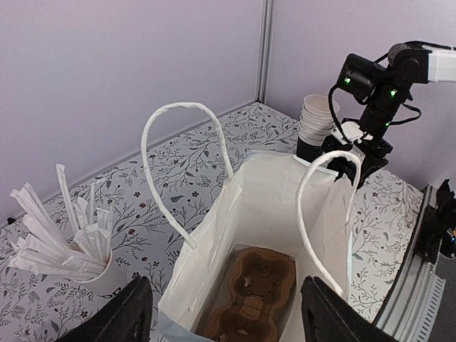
[request] Where in the image can you see a brown pulp cup carrier? (Use "null" if it's out of view.)
[reply] <253, 285>
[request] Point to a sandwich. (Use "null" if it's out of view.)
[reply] null
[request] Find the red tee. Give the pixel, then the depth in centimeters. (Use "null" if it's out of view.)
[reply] null
